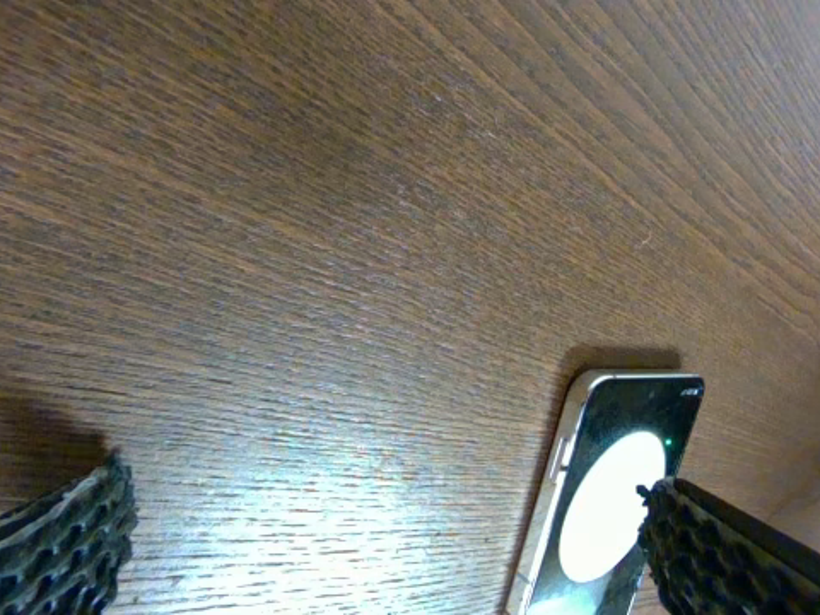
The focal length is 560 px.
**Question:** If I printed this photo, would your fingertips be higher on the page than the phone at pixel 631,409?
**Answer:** No.

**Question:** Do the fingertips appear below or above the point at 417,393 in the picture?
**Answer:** The fingertips appear below the point at 417,393 in the picture.

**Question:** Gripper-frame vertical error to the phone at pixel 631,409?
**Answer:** It's 3.4 centimetres down in the gripper's frame.

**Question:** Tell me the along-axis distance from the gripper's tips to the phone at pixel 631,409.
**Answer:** The phone at pixel 631,409 is 7.4 centimetres ahead.

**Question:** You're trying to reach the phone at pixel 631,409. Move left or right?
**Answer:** My answer: right.

